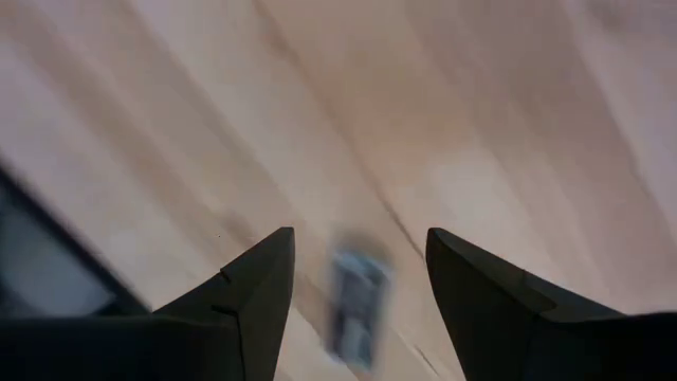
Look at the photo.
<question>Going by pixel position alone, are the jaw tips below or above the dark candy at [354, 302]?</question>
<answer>Above.</answer>
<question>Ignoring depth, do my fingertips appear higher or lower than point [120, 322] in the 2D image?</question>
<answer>Higher.</answer>
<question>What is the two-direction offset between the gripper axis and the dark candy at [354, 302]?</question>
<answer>0.1 cm to the left / 6.4 cm down.</answer>
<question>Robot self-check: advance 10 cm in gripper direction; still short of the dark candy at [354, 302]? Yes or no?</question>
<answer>No.</answer>
